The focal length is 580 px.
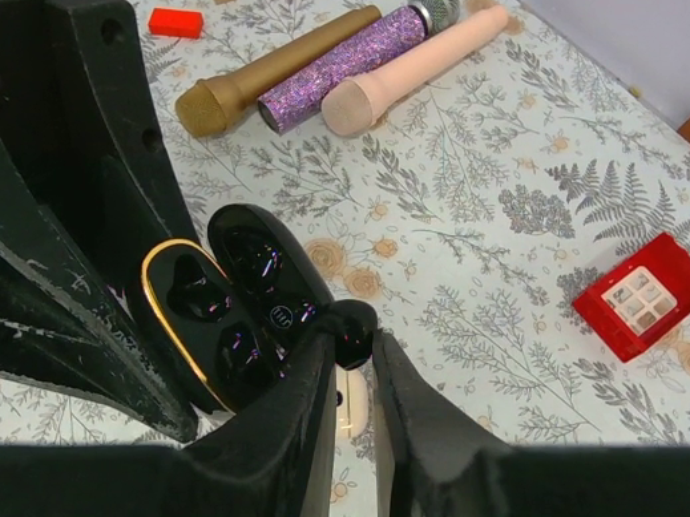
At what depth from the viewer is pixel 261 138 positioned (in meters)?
0.55

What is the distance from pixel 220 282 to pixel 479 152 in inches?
17.19

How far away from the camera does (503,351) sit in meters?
0.46

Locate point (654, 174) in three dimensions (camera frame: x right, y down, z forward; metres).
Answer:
(0.297, -0.080, 0.545)

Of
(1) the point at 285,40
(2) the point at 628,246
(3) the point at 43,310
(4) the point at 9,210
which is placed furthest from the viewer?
(1) the point at 285,40

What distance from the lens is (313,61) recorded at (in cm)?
56.2

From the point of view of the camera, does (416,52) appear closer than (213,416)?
No

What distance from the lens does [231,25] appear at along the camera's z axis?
24.07 inches

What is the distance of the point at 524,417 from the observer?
43.9 cm

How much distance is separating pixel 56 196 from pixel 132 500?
0.583ft

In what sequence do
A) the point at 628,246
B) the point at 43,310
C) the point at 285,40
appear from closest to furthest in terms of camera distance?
1. the point at 43,310
2. the point at 628,246
3. the point at 285,40

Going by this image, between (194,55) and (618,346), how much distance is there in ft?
1.59

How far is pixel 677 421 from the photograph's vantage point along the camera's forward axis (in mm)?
441

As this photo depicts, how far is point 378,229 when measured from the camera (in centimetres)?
50.9

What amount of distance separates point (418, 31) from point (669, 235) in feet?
1.00

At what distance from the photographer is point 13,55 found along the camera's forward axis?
16.1 centimetres

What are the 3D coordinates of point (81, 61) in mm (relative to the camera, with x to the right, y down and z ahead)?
(-74, -55, 163)

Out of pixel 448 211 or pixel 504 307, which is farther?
pixel 448 211

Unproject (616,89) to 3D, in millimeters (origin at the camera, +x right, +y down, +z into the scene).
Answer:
(281, -174, 591)

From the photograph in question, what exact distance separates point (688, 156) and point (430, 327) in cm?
32.2

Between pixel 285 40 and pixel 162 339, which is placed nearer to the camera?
pixel 162 339

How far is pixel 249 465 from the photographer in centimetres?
6.8

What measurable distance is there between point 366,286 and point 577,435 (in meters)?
0.20
